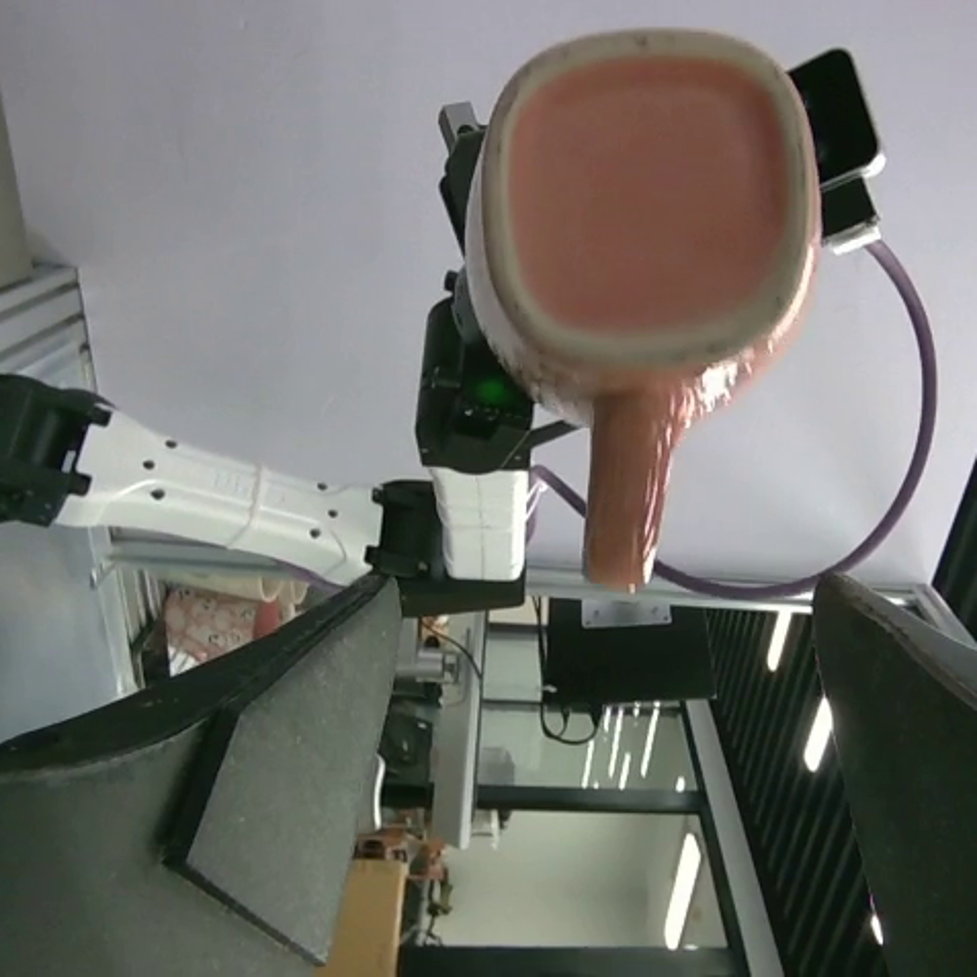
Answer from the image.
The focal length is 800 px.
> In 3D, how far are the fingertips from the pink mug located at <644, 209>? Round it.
about 7 centimetres
